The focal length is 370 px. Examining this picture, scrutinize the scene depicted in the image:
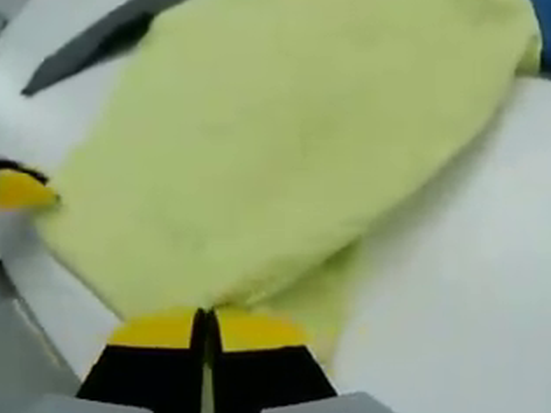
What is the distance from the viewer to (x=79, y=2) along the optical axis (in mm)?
565

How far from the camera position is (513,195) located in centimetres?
11.8

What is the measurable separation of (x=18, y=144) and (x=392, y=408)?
46.2cm

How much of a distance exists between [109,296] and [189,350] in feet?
0.402

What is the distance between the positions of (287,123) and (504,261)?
0.387ft

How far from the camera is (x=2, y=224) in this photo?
0.299m

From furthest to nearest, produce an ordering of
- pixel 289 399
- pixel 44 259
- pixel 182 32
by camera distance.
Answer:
1. pixel 182 32
2. pixel 44 259
3. pixel 289 399

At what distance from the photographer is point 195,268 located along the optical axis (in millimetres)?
171

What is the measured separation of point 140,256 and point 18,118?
0.394 m

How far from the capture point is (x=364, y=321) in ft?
0.419

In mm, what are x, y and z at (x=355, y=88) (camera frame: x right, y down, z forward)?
(39, -53, 165)

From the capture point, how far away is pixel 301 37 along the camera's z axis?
202 mm

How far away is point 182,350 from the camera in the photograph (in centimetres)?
8.6

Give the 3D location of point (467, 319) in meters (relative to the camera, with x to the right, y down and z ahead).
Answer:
(0.066, 0.040, 0.110)

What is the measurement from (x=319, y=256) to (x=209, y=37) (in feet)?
0.614

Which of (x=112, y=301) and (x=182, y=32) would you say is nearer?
(x=112, y=301)

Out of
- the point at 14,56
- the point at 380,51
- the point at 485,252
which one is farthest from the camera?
the point at 14,56

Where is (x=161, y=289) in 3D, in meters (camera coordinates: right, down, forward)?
(-0.054, 0.042, 0.173)

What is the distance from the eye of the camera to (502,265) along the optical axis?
0.111 m

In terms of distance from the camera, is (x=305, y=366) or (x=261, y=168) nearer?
(x=305, y=366)

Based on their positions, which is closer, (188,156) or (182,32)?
(188,156)

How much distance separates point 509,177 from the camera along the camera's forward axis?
120 millimetres

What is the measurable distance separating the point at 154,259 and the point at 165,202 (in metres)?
0.034
